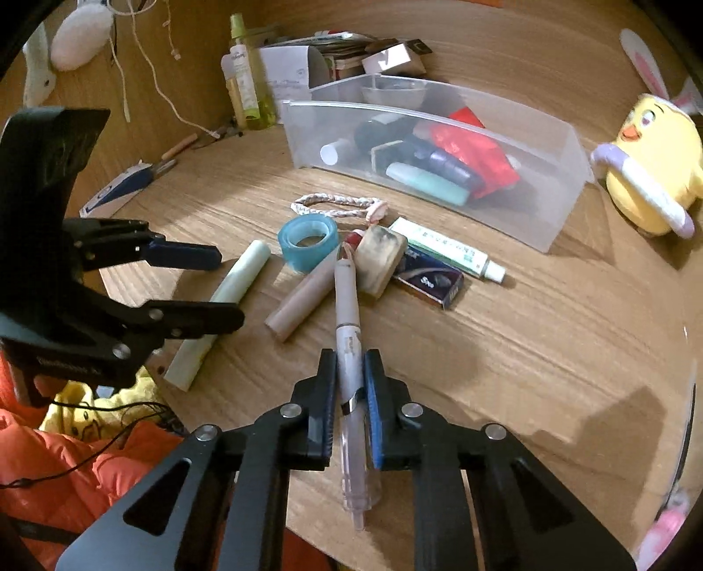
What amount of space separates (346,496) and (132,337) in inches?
4.26

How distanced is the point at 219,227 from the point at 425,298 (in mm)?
178

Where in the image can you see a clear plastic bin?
(549,211)

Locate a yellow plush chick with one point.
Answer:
(650,171)

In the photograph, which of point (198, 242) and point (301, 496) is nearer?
point (301, 496)

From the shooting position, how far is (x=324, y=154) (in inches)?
8.99

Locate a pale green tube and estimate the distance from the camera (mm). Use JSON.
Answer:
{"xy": [240, 275], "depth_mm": 156}

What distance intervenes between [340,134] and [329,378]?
0.635 feet

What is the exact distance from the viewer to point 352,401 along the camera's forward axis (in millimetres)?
101

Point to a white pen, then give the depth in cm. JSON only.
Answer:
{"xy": [347, 308], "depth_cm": 12.7}

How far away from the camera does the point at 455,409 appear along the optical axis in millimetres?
110

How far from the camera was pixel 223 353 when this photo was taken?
13.9cm

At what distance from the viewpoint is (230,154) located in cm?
31.9

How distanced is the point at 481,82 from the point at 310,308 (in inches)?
16.09

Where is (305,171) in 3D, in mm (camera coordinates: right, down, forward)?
(-42, -122, 255)

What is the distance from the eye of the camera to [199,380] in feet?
0.43

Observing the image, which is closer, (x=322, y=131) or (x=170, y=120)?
(x=322, y=131)

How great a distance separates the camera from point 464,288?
0.15 m

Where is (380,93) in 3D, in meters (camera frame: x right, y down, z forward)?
(0.044, -0.259, 0.283)

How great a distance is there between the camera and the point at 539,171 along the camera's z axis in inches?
4.82

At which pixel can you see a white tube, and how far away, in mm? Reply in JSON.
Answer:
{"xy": [444, 248], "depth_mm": 156}
